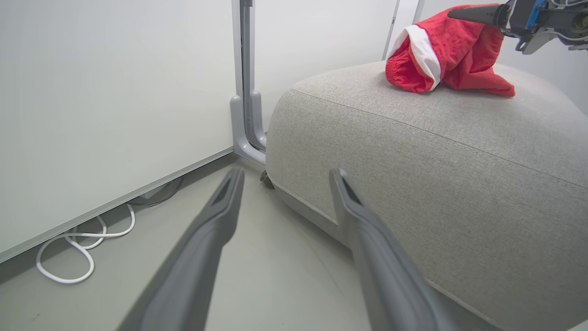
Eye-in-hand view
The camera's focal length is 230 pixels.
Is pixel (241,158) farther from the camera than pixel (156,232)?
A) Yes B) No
A
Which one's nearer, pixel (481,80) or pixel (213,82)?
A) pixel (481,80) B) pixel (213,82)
A
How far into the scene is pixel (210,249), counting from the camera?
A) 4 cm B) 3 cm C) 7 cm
C
